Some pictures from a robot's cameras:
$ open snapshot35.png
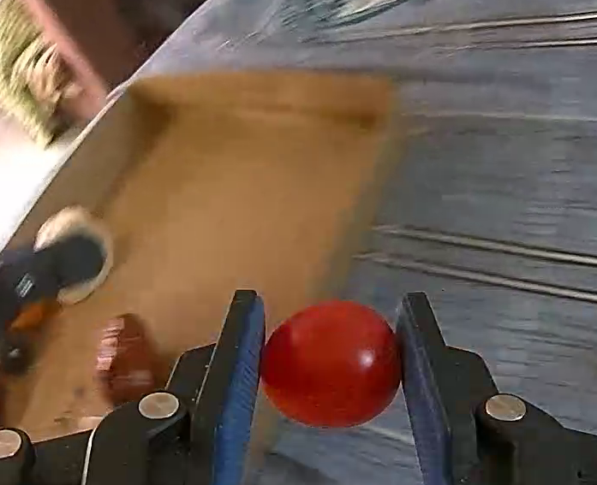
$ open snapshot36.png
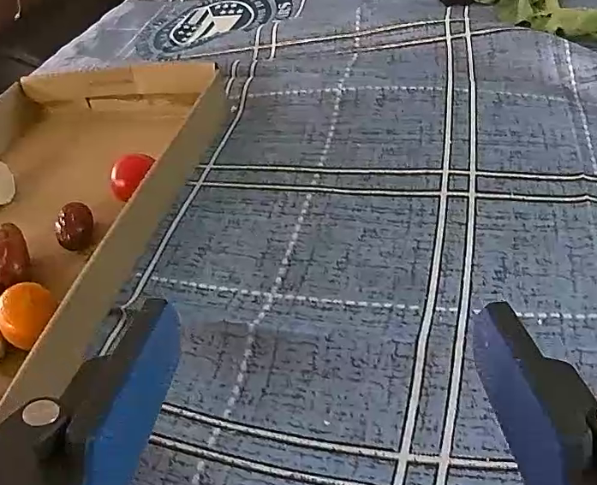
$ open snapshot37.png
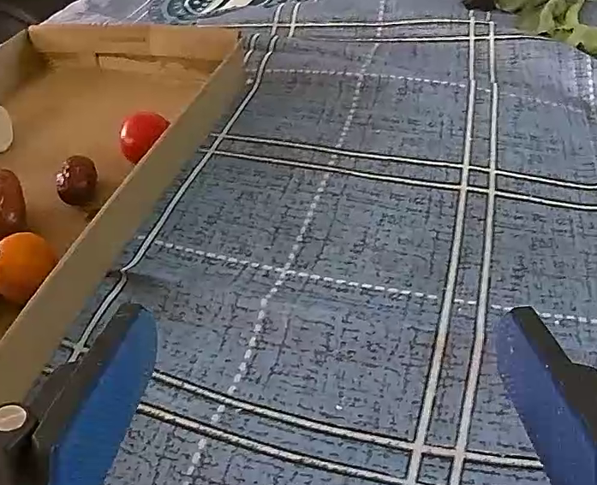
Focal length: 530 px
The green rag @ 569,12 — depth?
approx. 38.2 centimeters
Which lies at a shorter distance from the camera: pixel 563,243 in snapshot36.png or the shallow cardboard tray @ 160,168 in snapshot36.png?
pixel 563,243 in snapshot36.png
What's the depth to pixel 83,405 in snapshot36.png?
approx. 8.1 centimeters
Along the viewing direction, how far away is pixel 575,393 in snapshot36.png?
approx. 7.8 centimeters
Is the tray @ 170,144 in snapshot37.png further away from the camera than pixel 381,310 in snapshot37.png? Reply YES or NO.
YES
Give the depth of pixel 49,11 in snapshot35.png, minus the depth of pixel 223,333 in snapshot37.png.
105.9 centimeters
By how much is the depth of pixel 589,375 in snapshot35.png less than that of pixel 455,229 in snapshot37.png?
7.4 centimeters
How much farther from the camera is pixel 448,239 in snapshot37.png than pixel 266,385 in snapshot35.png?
11.8 centimeters
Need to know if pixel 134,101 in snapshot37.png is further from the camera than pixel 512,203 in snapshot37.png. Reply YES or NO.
YES
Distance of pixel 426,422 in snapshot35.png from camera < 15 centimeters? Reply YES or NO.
YES
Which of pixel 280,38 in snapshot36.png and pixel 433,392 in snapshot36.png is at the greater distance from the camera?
pixel 280,38 in snapshot36.png
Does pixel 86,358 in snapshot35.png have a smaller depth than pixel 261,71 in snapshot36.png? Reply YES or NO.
YES
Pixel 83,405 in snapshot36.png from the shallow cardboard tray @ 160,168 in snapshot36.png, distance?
approx. 20.6 centimeters
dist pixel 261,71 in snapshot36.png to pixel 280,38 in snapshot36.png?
approx. 5.6 centimeters
